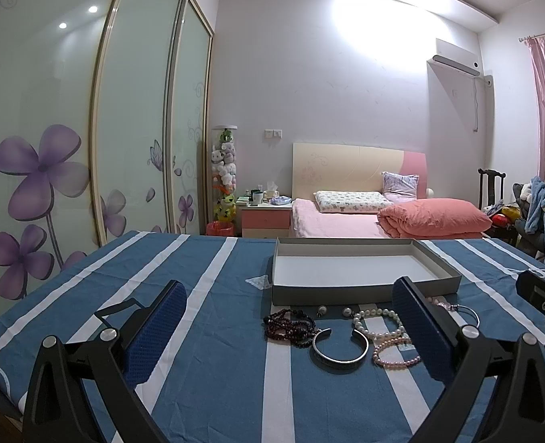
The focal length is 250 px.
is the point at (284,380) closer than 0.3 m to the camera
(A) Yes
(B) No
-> (A) Yes
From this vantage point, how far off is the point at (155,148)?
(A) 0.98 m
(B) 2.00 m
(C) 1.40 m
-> (C) 1.40 m
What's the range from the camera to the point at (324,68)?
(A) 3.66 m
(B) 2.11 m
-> (B) 2.11 m
